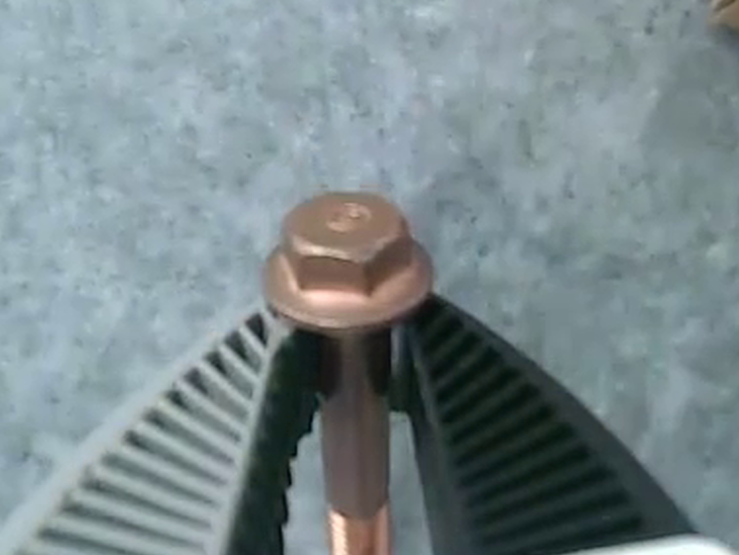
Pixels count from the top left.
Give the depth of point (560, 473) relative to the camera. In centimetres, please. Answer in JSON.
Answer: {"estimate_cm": 9.0}
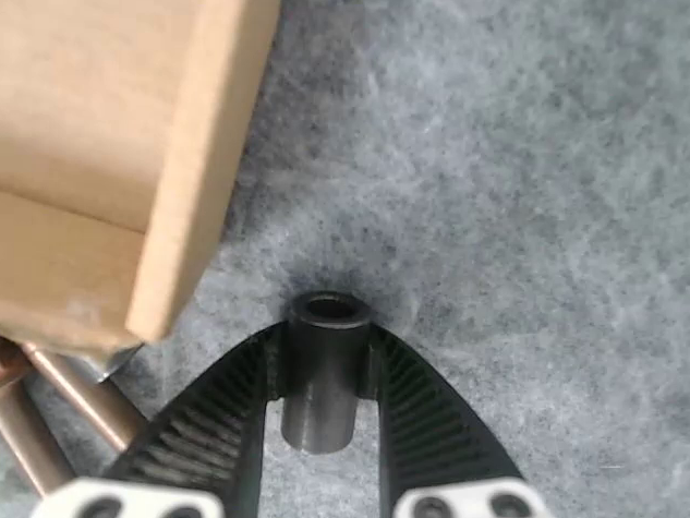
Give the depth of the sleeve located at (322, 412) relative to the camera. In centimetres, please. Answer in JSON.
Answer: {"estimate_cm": 10.9}
